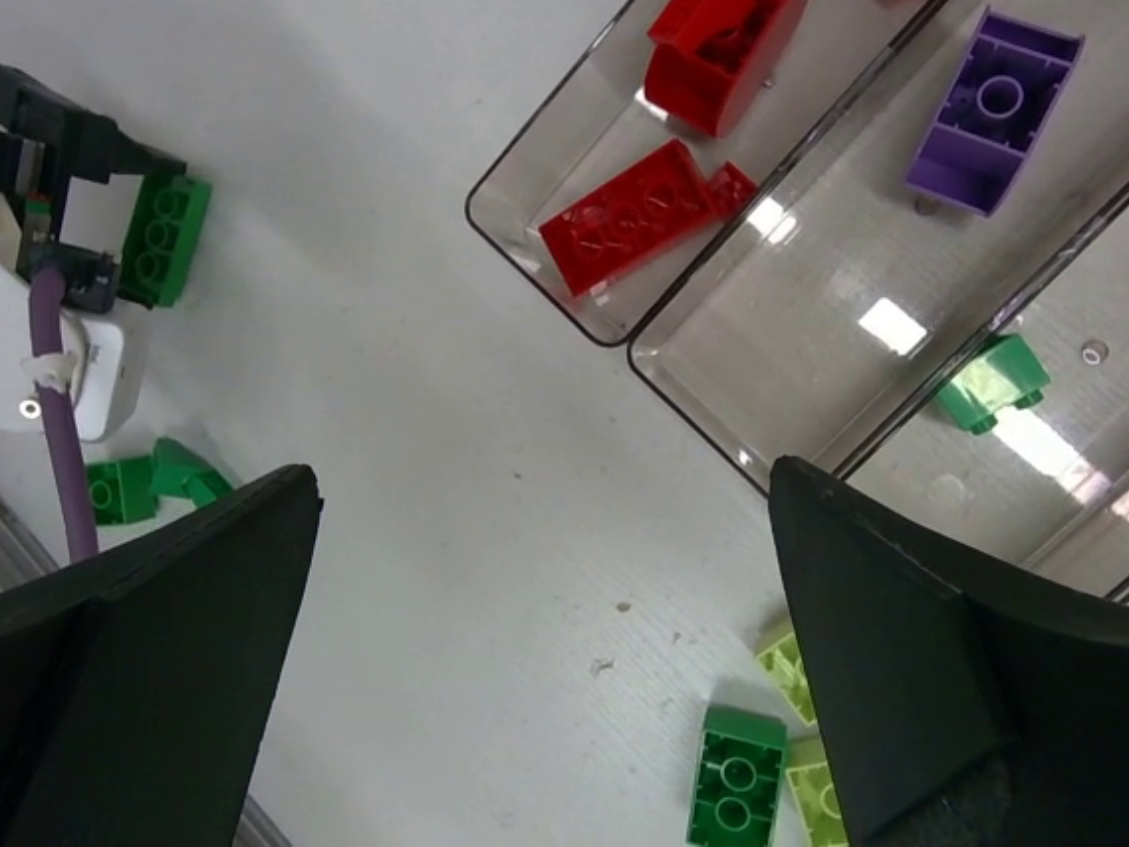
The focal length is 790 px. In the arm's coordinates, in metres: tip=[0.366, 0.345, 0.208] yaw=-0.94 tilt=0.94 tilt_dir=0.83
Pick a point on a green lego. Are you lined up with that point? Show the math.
Green lego: pixel (745, 746)
Going straight down, the gripper lands at: (670, 439)
Error right in the image ≈ 0.029 m
Error up in the image ≈ -0.116 m
Image right, in the arm's axes = (cos(yaw), sin(yaw)) = (cos(-0.94), sin(-0.94)) = (0.590, -0.808)
Image up, in the arm's axes = (-sin(yaw), cos(yaw)) = (0.808, 0.590)
Move = error right × image right + error up × image up = 0.029 × (0.590, -0.808) + (-0.116) × (0.808, 0.590) = (-0.077, -0.092) m
Target = tip + move = (0.366, 0.345) + (-0.077, -0.092) = (0.289, 0.253) m
Length of the move = √((-0.077)² + (-0.092)²) = 0.120 m
Lined up (within 0.02 m)? 0.120 ≥ 0.02, so no
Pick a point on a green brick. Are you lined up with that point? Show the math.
Green brick: pixel (171, 207)
Going straight down, the gripper lands at: (670, 439)
Error right in the image ≈ -0.236 m
Error up in the image ≈ 0.112 m
Image right, in the arm's axes = (cos(yaw), sin(yaw)) = (cos(-0.94), sin(-0.94)) = (0.590, -0.808)
Image up, in the arm's axes = (-sin(yaw), cos(yaw)) = (0.808, 0.590)
Move = error right × image right + error up × image up = -0.236 × (0.590, -0.808) + 0.112 × (0.808, 0.590) = (-0.049, 0.257) m
Target = tip + move = (0.366, 0.345) + (-0.049, 0.257) = (0.317, 0.602) m
Length of the move = √((-0.049)² + 0.257²) = 0.262 m
Lined up (within 0.02 m)? 0.262 ≥ 0.02, so no
